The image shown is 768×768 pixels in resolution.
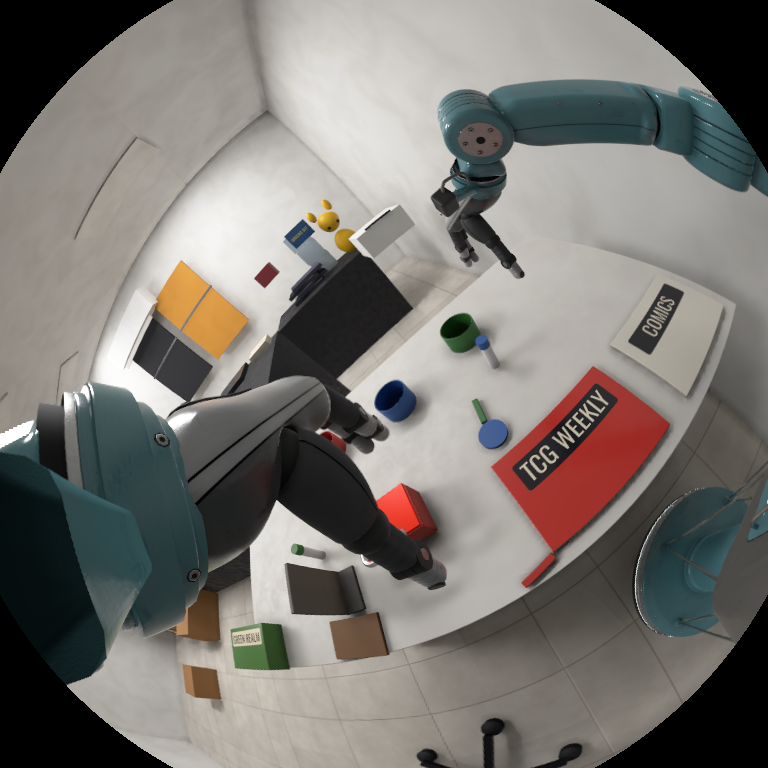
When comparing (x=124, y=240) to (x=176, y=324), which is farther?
(x=176, y=324)

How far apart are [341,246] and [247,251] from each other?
1.664 m

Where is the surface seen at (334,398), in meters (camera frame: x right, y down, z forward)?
(-0.028, 0.008, 0.145)

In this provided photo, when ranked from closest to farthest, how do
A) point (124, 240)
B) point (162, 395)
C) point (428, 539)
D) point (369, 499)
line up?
point (369, 499), point (428, 539), point (124, 240), point (162, 395)

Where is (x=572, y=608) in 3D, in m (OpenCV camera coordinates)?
(0.681, 0.811, 0.526)

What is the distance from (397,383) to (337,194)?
3335mm

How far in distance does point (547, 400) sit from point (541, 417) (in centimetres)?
3.5

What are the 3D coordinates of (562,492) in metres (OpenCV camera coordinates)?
(0.257, 0.157, 0.298)

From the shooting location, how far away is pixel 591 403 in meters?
0.335

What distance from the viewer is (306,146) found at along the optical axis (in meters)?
2.301

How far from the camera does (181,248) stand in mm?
2455

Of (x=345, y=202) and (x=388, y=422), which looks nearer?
(x=388, y=422)

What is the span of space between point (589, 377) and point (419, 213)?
2.251 meters

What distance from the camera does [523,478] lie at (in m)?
0.352

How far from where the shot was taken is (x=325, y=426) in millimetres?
188

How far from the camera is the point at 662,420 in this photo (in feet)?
0.759

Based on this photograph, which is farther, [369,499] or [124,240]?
[124,240]

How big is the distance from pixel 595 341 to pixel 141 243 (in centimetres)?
442.7

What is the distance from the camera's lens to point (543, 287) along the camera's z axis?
551 millimetres

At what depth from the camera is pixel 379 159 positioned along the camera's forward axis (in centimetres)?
161.6

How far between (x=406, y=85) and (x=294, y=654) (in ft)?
7.047

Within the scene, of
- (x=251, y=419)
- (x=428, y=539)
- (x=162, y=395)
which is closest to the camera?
(x=251, y=419)

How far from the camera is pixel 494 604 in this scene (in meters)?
0.263
